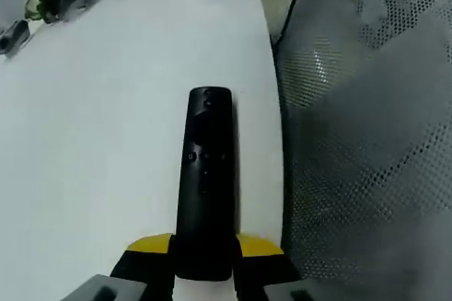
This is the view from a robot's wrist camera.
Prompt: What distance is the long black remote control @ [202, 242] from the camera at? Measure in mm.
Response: Its depth is about 99 millimeters.

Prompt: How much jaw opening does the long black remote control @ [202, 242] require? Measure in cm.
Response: About 3 centimeters across.

